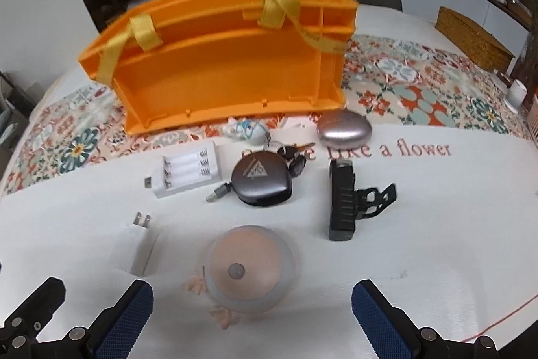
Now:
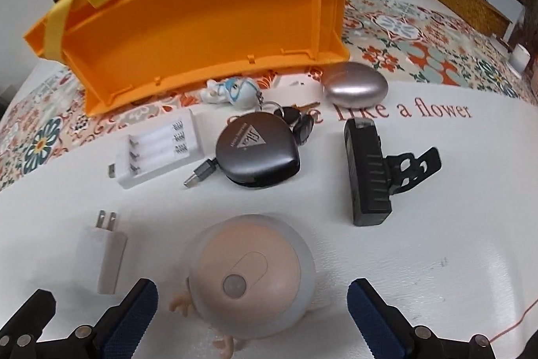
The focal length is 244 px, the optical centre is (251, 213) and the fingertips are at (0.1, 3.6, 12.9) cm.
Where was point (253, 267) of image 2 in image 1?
[250, 261]
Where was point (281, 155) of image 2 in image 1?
[278, 185]
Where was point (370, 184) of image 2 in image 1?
[340, 209]
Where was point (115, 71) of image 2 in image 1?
[154, 100]
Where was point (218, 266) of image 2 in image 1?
[225, 258]
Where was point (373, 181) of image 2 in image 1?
[343, 207]
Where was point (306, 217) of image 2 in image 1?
[293, 231]
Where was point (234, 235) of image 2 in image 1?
[239, 238]
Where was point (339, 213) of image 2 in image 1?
[319, 230]
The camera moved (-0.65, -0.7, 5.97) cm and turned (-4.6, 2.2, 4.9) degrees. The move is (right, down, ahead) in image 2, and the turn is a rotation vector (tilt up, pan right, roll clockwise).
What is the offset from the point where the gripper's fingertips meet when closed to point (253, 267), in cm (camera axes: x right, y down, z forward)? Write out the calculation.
Match in image 1: (250, 261)
Lens distortion: small
With the camera's turn undone = (250, 261) rotated by (4.6, -2.2, -4.9) degrees = (244, 241)
Disparity in y = 241 - 267 = -26 px
Pixels from centre = 241 - 213 = 28 px
Depth = (focal length · move down - pixels from centre · move ahead) / disparity = (244 · (-0.7) - 28 · 5.97) / (-26) = (-170.8 - 167.16) / (-26) = -337.96 / (-26) = 13.0 cm
Right of the camera = (x - centre x) · depth / focal length = (253 - 251) · 13.0 / 244 = 0.1 cm
Down from the camera = (y - centre y) · depth / focal length = (267 - 213) · 13.0 / 244 = 2.9 cm
From the fingertips = (right, down, depth) - fingertips = (0.1, 2.9, 13.0) - (0.1, 3.6, 12.9) = (0.0, -0.7, 0.1) cm
Between the fingers? yes
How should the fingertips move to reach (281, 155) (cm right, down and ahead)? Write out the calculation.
Match in image 1: (278, 185)
Lens distortion: small
With the camera's turn undone = (278, 185) rotated by (4.6, -2.2, -4.9) degrees = (265, 163)
Disparity in x = 265 - 281 = -16 px
Pixels from centre = 265 - 251 = 14 px
Depth = (focal length · move right - pixels from centre · move ahead) / disparity = (244 · (-0.65) - 14 · 5.97) / (-16) = (-158.6 - 83.58) / (-16) = -242.18 / (-16) = 15.1 cm
Right of the camera = (x - centre x) · depth / focal length = (281 - 251) · 15.1 / 244 = 1.9 cm
Down from the camera = (y - centre y) · depth / focal length = (155 - 213) · 15.1 / 244 = -3.6 cm
From the fingertips = (right, down, depth) - fingertips = (1.9, -3.6, 15.1) - (0.1, 3.6, 12.9) = (1.8, -7.2, 2.2) cm
Between the fingers? no
